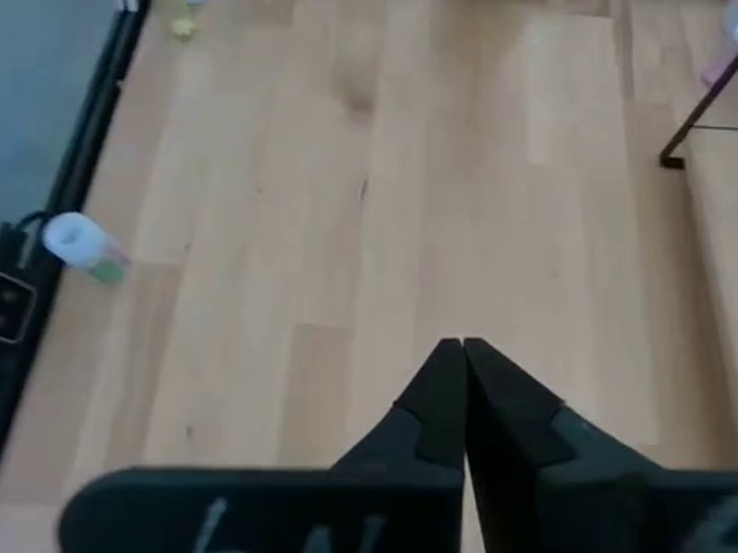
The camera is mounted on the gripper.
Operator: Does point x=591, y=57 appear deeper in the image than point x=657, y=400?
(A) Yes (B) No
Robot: (A)
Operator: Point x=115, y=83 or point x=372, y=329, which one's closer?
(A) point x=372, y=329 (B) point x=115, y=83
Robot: (A)
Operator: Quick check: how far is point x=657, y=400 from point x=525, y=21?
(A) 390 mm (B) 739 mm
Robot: (A)
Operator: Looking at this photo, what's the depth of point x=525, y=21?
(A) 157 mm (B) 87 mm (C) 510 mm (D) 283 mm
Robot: (C)
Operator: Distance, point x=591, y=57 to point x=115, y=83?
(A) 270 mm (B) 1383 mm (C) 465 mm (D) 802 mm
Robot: (C)
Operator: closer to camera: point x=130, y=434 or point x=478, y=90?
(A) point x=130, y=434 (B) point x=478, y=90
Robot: (A)
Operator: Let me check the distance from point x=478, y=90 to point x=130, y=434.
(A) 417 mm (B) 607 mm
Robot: (A)
